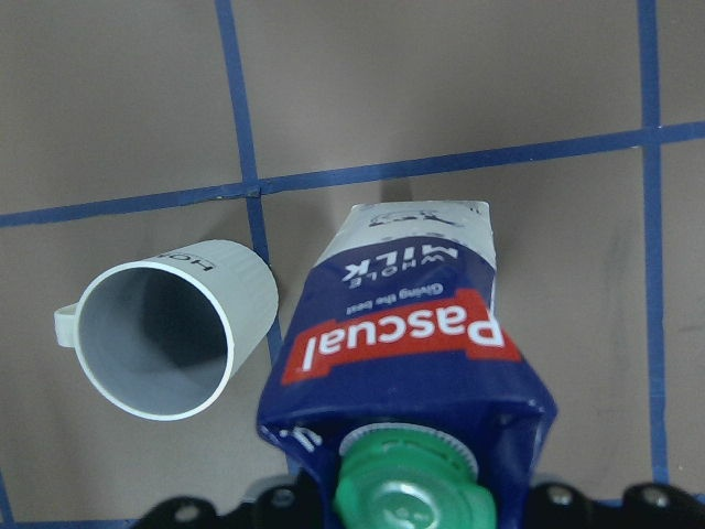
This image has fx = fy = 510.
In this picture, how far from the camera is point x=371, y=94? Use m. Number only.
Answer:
0.309
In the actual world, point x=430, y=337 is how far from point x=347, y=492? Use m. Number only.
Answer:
0.039
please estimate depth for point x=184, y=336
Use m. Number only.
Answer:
0.334
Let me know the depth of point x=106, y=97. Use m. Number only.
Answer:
0.329
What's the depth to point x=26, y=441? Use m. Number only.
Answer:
0.387
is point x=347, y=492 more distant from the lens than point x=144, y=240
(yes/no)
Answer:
No.
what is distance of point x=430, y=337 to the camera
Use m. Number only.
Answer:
0.122
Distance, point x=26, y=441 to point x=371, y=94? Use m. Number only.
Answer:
0.360
